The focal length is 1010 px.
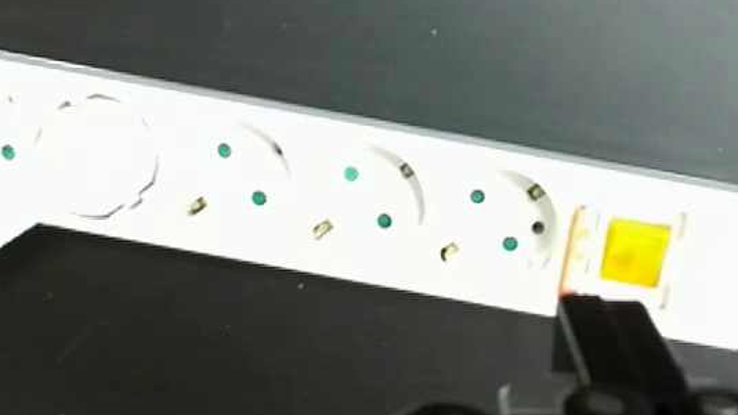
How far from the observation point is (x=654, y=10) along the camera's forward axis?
1.113ft

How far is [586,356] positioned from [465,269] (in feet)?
0.63

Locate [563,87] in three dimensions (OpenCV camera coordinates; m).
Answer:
(0.067, -0.041, 0.346)

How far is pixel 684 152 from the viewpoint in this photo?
34.5 cm

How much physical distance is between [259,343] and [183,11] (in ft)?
0.40

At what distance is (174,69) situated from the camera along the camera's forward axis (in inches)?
14.12

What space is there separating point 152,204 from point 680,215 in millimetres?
172

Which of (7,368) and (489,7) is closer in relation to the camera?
(489,7)

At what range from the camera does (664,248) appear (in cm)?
32.0

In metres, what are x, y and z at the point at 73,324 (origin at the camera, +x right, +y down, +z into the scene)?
(-0.108, 0.043, 0.378)

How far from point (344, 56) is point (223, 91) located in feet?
0.14

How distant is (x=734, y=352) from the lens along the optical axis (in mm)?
355

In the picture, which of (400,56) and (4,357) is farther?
(4,357)

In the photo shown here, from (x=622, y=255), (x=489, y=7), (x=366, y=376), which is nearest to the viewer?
(x=622, y=255)

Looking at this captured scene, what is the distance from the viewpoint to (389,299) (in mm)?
365

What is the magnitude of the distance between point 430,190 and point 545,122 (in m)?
0.05

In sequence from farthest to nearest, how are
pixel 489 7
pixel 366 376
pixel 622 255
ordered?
pixel 366 376 > pixel 489 7 > pixel 622 255

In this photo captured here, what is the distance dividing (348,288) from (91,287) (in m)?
0.09

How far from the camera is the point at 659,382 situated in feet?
0.44

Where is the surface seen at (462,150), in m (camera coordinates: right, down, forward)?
(0.031, -0.019, 0.331)

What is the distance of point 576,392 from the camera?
0.427 ft

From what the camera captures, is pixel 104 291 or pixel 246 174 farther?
pixel 104 291

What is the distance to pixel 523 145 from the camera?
0.35m
